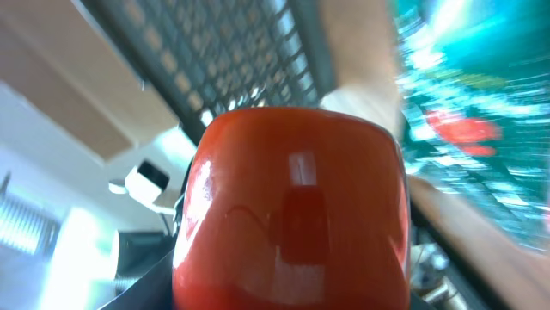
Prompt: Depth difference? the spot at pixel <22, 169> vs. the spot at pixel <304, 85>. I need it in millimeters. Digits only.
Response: 1860

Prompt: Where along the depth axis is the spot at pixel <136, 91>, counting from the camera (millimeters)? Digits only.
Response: 748

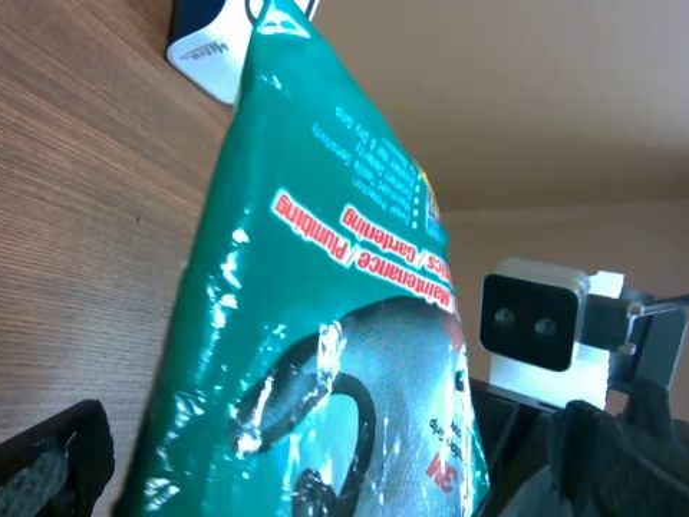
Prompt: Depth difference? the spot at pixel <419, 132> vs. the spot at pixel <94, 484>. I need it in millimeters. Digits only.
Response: 598

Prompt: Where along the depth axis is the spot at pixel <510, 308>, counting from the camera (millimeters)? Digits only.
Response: 212

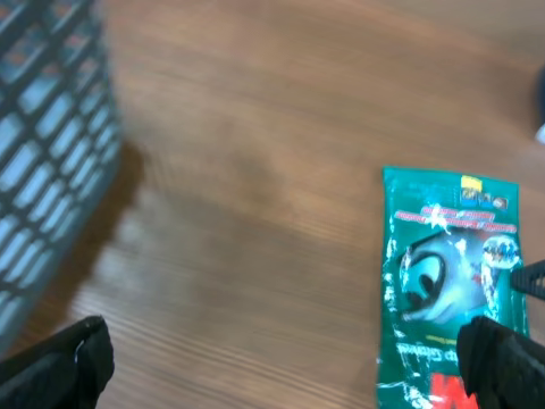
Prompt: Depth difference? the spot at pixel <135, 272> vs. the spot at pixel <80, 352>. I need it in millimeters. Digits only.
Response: 242

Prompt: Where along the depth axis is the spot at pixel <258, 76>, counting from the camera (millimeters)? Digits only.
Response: 441

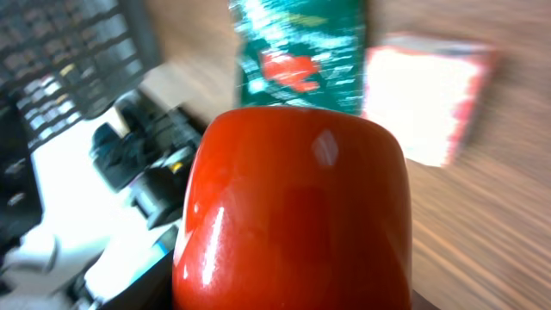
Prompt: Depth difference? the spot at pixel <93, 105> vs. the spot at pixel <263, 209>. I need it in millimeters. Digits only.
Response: 370

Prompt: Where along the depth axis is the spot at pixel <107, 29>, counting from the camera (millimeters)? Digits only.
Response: 392

